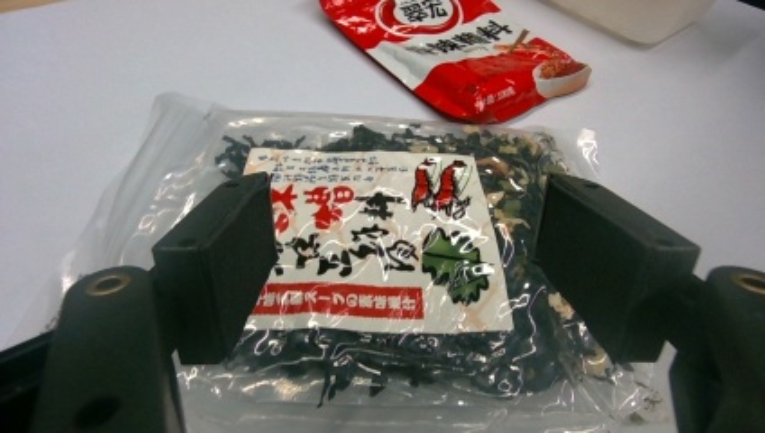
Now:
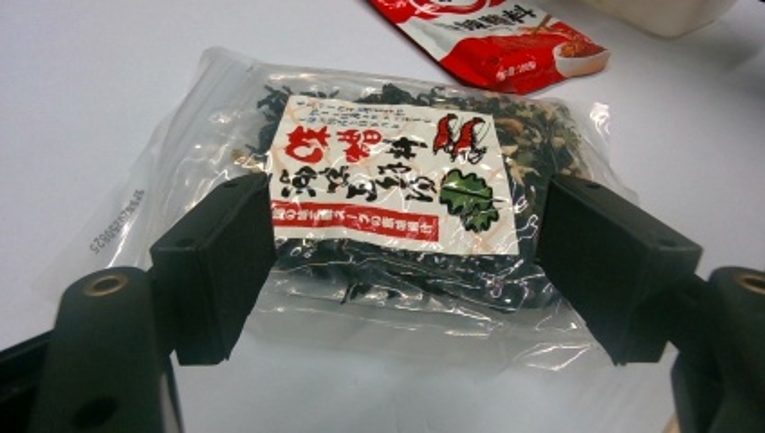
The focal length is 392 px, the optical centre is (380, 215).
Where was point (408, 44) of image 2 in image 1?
[379, 72]
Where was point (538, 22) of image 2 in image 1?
[515, 39]
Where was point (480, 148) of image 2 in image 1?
[463, 199]
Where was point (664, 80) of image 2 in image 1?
[648, 93]
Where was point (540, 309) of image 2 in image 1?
[543, 392]
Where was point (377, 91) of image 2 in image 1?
[348, 134]
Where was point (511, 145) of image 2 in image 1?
[496, 191]
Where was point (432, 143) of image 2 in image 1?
[410, 197]
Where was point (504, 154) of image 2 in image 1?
[489, 204]
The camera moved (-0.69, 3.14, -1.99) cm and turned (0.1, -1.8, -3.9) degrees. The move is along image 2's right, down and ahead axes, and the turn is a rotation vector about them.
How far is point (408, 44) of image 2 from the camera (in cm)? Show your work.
Match in image 1: (379, 72)
Lens distortion: small
Corrected for the turn = (379, 72) rotated by (-0.1, 1.8, 3.9) degrees = (401, 73)
Disparity in y = 73 - 44 = 29 px
Pixels from centre = 73 - 215 = -142 px
Depth = (focal length * move down - pixels from centre * move ahead) / disparity = (392 * 3.14 - (-142) * (-1.99)) / 29 = (1230.88 - 282.58) / 29 = 948.3 / 29 = 32.7 cm
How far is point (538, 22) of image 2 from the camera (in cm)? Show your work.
Match in image 1: (515, 39)
Lens distortion: small
Corrected for the turn = (515, 39) rotated by (-0.1, 1.8, 3.9) degrees = (541, 48)
Disparity in y = 48 - 22 = 26 px
Pixels from centre = 48 - 215 = -167 px
Depth = (focal length * move down - pixels from centre * move ahead) / disparity = (392 * 3.14 - (-167) * (-1.99)) / 26 = (1230.88 - 332.33) / 26 = 898.55 / 26 = 34.6 cm
